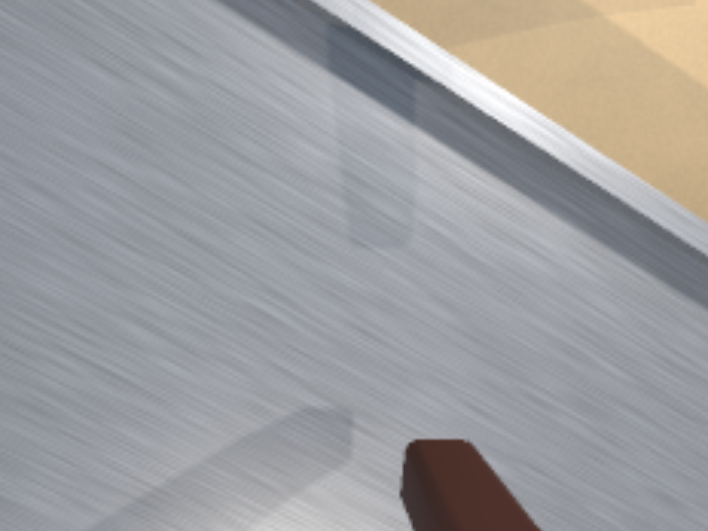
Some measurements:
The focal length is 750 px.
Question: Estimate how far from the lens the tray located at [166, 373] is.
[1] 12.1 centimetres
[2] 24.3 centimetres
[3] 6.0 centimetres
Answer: 1

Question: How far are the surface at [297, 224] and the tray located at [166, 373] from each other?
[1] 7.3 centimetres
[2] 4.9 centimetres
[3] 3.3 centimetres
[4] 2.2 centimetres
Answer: 3

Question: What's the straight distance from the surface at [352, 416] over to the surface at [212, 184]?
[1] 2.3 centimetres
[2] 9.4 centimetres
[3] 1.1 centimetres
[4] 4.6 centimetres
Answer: 4

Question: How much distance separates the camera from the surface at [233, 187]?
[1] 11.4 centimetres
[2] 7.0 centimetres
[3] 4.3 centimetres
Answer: 1

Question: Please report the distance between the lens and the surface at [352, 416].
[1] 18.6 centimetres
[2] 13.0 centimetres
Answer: 2

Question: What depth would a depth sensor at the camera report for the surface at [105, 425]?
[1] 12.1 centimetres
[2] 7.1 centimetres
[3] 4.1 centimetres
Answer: 1

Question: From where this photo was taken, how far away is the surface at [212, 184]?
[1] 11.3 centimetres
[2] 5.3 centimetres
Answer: 1

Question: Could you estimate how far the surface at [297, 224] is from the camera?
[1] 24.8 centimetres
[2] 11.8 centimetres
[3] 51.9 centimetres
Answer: 2

